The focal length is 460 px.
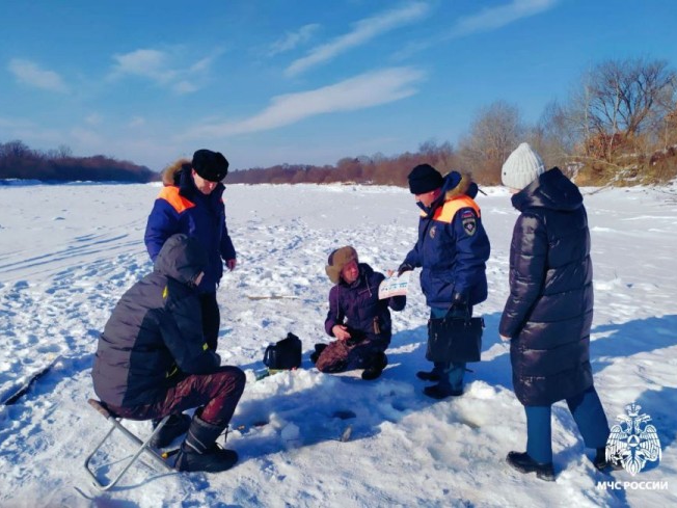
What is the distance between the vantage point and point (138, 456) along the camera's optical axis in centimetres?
274

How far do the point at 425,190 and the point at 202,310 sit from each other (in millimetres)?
1938

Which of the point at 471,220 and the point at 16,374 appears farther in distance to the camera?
the point at 16,374

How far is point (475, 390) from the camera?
3682 mm

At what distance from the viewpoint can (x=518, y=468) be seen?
2.77m

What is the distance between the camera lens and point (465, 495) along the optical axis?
103 inches

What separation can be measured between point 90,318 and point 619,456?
5.45m

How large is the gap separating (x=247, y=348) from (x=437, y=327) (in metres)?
2.13

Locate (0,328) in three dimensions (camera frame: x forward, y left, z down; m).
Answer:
(5.12, 3.72, 0.82)

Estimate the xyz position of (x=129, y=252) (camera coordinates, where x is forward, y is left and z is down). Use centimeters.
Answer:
(986, 444, -2)

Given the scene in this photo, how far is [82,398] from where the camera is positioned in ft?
12.0

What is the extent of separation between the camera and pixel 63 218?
52.7ft

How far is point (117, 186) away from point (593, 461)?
50.8 m

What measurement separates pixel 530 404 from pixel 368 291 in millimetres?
1798

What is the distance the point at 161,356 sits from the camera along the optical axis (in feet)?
8.72

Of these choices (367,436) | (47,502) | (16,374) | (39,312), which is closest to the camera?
(47,502)

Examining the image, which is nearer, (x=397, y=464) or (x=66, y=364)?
(x=397, y=464)

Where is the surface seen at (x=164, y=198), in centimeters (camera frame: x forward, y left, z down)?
(348, 130, -41)

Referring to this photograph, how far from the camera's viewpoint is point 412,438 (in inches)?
124

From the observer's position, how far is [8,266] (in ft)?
27.2

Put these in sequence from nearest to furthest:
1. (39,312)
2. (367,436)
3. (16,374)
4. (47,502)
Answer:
(47,502)
(367,436)
(16,374)
(39,312)

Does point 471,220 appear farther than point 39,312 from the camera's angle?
No

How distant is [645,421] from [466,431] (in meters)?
1.34
